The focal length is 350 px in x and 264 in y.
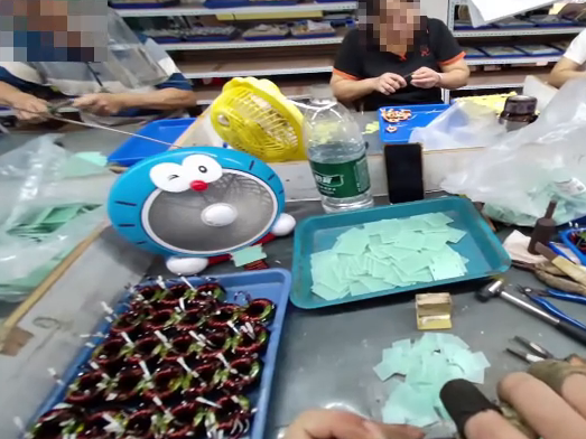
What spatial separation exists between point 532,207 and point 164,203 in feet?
1.936

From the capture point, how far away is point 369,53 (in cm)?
117.2

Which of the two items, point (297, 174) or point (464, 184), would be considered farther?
point (297, 174)

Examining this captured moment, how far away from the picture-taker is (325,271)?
1.967 ft

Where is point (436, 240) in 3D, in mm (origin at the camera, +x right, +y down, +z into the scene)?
(240, 50, 574)

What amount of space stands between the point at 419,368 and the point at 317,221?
380 mm

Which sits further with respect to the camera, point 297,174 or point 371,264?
point 297,174

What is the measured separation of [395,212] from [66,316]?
509mm

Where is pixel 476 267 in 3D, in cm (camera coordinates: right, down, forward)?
(28.4, 10.5, 51.3)

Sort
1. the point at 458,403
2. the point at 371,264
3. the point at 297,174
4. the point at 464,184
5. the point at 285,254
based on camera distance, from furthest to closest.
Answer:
the point at 297,174 → the point at 285,254 → the point at 371,264 → the point at 464,184 → the point at 458,403

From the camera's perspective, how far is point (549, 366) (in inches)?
6.70

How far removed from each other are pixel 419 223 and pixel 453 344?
0.944 feet

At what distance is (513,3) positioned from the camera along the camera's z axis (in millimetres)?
279

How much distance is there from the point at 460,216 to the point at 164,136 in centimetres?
112.2

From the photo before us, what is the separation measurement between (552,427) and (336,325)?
0.394m

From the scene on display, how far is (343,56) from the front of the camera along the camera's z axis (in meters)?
1.259

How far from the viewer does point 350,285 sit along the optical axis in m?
0.565

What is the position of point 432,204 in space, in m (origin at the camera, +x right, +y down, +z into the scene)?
(0.261, -0.038, 0.645)

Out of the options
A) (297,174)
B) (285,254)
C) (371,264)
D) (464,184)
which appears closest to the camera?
(464,184)

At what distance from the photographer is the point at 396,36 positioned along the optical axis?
1067mm

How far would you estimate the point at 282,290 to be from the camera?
568mm

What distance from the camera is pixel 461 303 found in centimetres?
49.0
